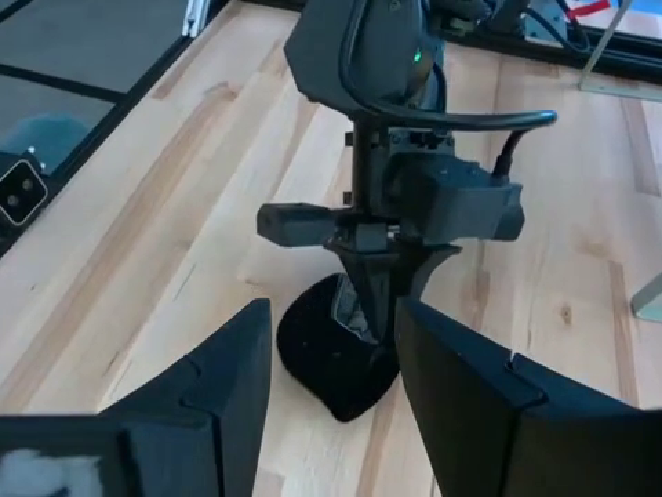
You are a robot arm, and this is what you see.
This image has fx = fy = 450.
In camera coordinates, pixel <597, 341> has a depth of 35 centimetres.
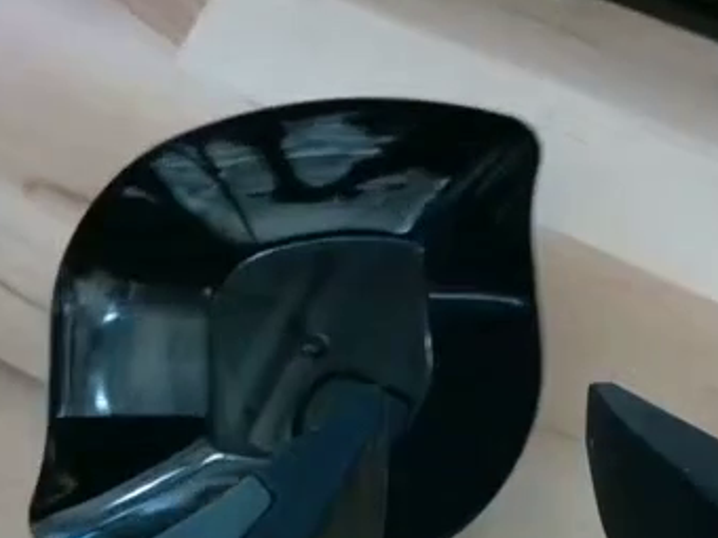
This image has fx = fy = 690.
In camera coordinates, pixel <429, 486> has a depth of 12 centimetres.
